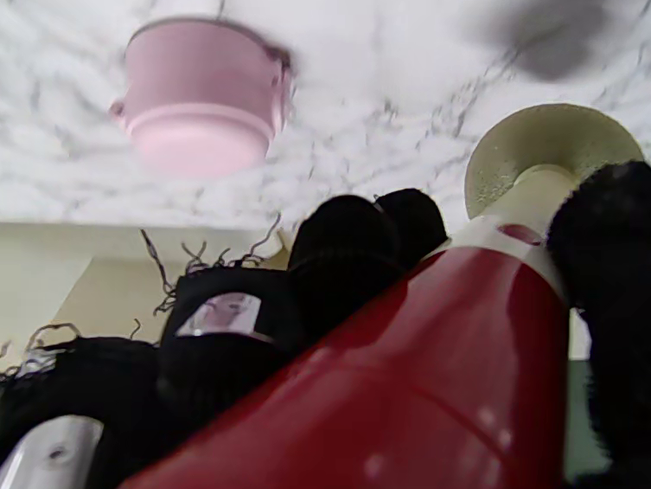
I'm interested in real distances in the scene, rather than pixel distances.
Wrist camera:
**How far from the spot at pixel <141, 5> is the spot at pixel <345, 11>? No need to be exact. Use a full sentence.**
A straight line from the spot at pixel <345, 11> to the spot at pixel <141, 5> would be 8 cm long.

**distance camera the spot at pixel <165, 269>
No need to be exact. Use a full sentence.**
The spot at pixel <165, 269> is at a depth of 60 cm.

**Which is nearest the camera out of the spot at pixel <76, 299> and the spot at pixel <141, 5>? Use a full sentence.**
Of the spot at pixel <76, 299> and the spot at pixel <141, 5>, the camera is closer to the spot at pixel <141, 5>.

